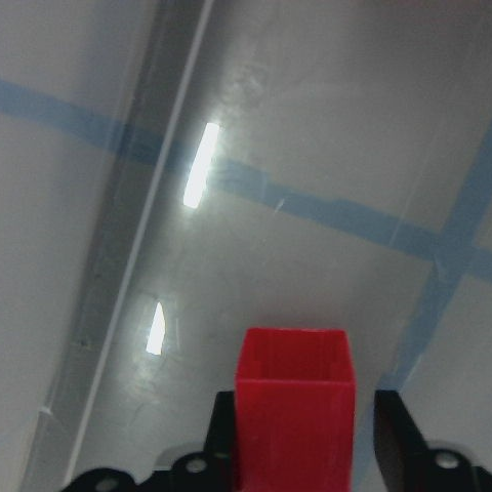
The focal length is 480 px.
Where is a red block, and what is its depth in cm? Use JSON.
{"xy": [294, 381], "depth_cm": 11.9}
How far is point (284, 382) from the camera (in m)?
0.119
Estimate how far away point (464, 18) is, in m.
0.127
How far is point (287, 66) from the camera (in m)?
0.133
